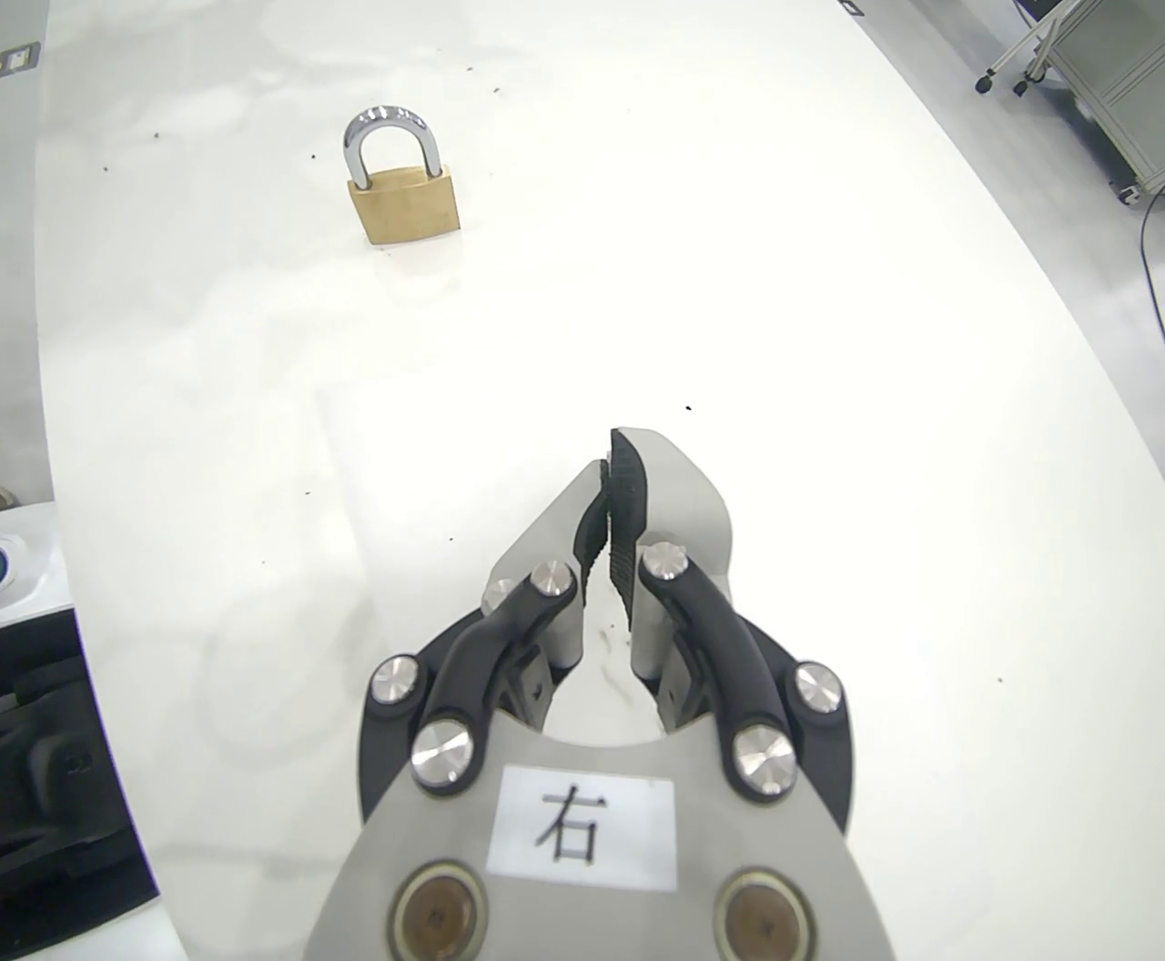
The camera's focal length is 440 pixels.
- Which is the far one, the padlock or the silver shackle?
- The padlock
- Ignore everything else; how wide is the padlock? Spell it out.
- Four centimetres
